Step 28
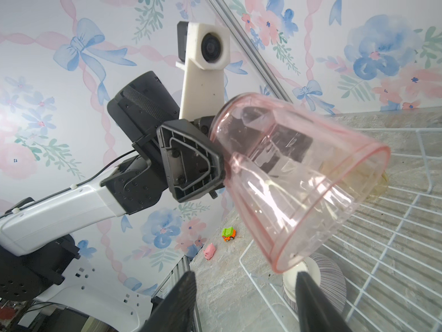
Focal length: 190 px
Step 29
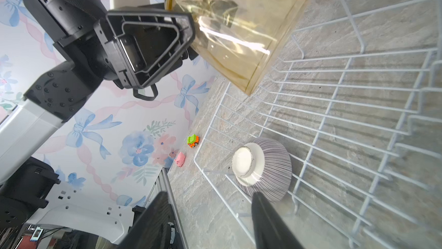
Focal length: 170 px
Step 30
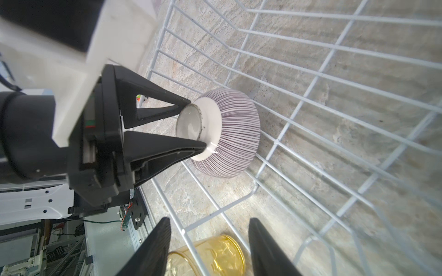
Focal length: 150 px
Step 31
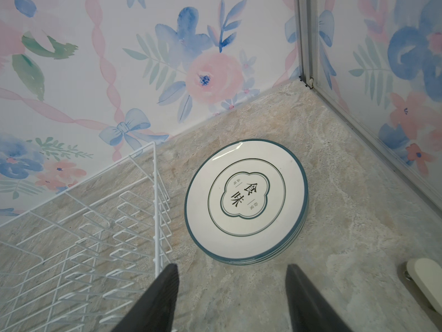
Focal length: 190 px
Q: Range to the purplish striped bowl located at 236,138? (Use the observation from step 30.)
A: Roughly 16.1 cm from the viewpoint.
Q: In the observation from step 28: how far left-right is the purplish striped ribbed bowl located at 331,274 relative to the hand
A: Close to 13.6 cm to the right.
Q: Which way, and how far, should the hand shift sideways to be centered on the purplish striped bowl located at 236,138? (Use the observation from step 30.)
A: Just about 3.0 cm to the right.
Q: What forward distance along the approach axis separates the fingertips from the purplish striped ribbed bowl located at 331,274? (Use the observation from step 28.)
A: Close to 13.8 cm.
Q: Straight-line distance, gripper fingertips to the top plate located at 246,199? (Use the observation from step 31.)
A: That's about 20.9 cm.
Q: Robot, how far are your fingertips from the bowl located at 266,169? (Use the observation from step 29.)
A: Around 19.9 cm to the bowl located at 266,169.
